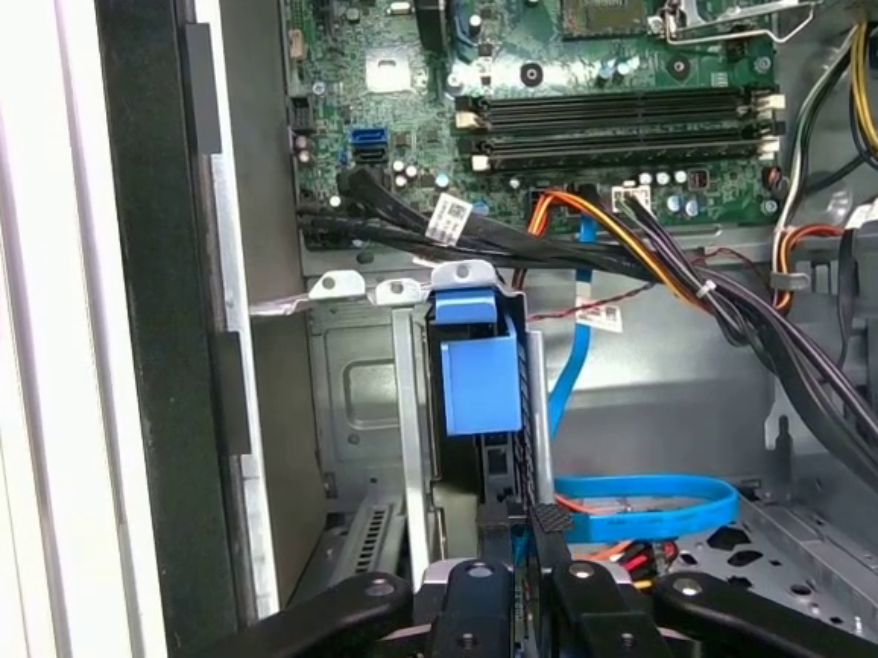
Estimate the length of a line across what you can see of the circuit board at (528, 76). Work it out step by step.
True size ≈ 24.3 cm
Edges: (289, 76), (773, 76)
Size in pixels = 773 - 289 = 484 px
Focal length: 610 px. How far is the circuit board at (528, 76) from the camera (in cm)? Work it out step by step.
Distance = focal length * true size / size in pixels = 610 * 24.3 / 484 = 30.6 cm
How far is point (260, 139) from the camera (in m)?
0.238
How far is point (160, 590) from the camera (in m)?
0.149
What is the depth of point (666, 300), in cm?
32.7
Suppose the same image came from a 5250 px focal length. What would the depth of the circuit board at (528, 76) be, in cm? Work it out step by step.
Distance = focal length * true size / size in pixels = 5250 * 24.3 / 484 = 263.6 cm
